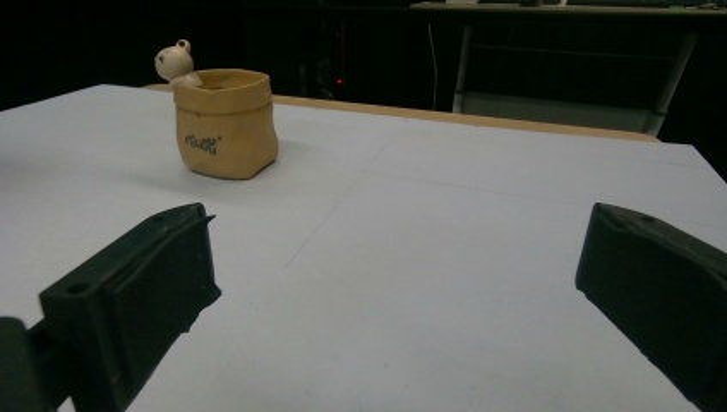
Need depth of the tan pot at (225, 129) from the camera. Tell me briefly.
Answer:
The z-distance from the camera to the tan pot at (225, 129) is 0.294 m.
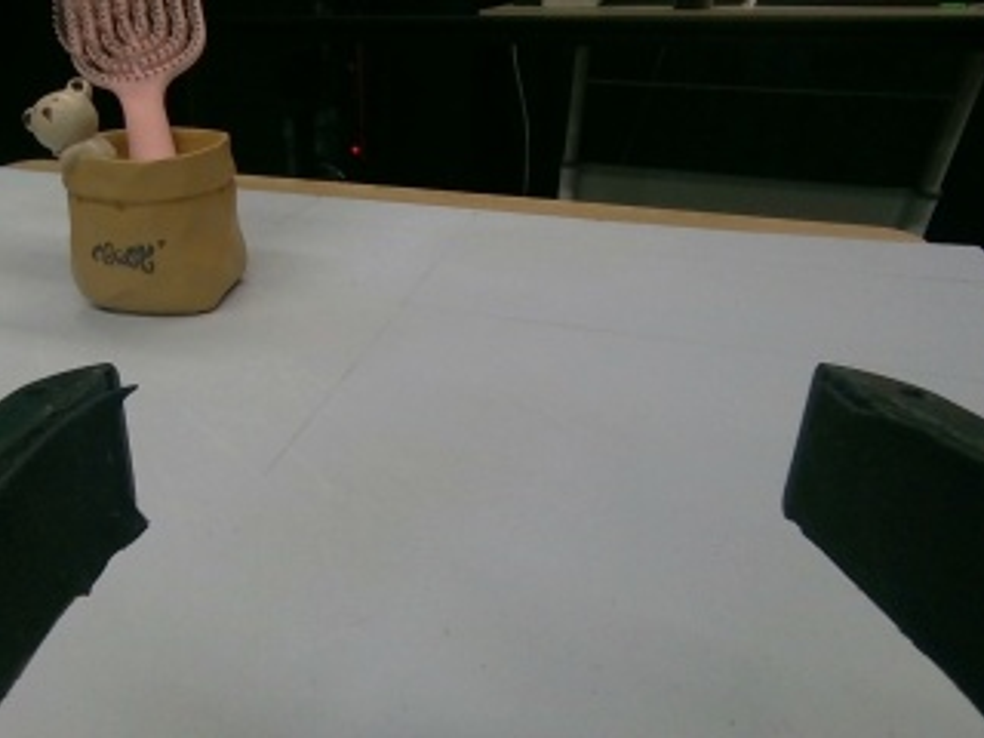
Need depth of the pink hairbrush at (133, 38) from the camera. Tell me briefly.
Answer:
The z-distance from the camera to the pink hairbrush at (133, 38) is 0.339 m.
